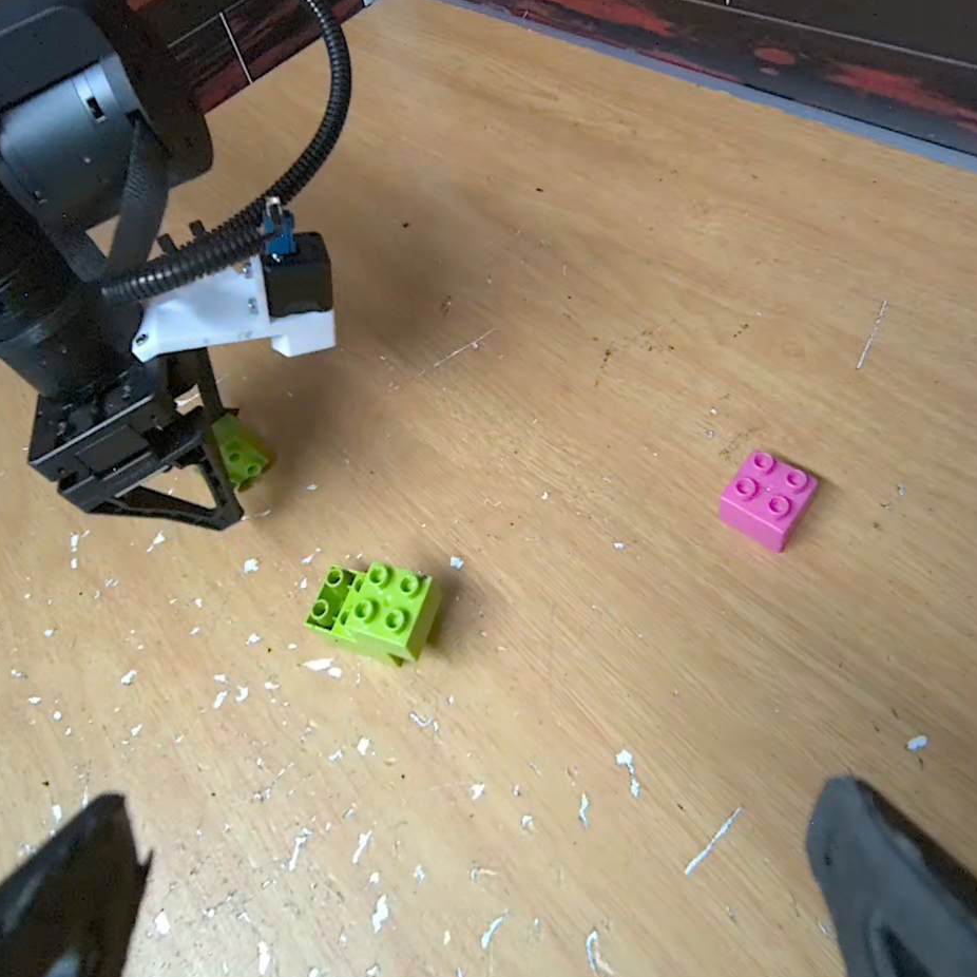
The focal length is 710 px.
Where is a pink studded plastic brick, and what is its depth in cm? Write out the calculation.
Location: (763, 499)
Endpoints: (746, 534), (786, 463)
Apparent span = √((786 - 746)² + (534 - 463)²) = 81 px
Real span ≈ 3.6 cm
Distance = focal length · real span / apparent span = 710 · 3.6 / 81 = 31.6 cm
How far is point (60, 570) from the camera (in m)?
0.420
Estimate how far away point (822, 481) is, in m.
0.346
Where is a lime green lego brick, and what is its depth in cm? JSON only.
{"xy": [250, 460], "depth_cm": 41.3}
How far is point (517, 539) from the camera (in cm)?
36.4
